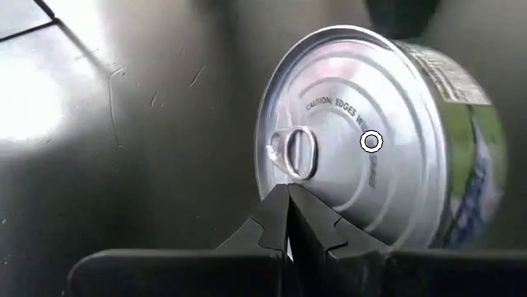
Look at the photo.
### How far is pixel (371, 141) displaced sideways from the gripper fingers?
1.0 in right

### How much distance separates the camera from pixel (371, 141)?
3.5 in

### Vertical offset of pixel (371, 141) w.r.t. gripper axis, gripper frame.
1.1 in up

